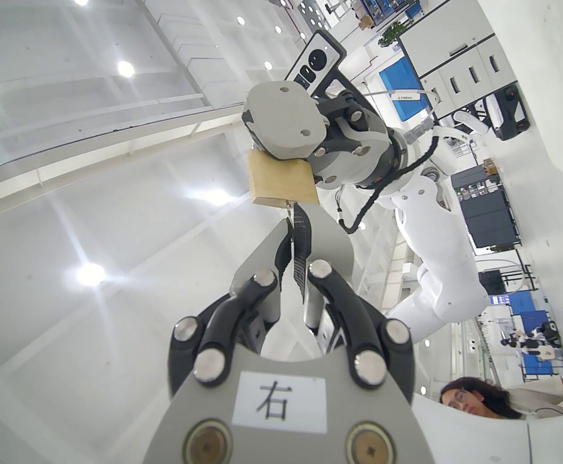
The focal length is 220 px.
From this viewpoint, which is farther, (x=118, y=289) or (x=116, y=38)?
(x=116, y=38)

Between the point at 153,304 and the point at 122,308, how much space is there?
31.4 cm

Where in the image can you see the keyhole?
(288,204)

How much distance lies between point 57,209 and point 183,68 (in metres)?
2.902

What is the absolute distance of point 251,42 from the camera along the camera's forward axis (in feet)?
13.970

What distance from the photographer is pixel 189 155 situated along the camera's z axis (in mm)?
3120

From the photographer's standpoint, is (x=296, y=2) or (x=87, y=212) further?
(x=296, y=2)

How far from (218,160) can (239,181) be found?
47.8 cm

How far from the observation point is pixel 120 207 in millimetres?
2480

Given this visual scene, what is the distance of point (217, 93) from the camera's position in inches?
142.56

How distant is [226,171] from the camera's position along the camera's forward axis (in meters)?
3.471

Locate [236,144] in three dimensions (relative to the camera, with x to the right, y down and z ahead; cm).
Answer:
(-75.8, -152.3, 365.8)

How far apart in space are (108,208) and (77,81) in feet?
5.917

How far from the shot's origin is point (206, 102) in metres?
3.594

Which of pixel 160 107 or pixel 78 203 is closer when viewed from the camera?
pixel 78 203

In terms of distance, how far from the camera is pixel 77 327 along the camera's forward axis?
2048mm

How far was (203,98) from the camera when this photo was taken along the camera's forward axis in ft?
11.621

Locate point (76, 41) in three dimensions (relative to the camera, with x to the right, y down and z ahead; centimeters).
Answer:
(-280.8, -257.4, 246.7)
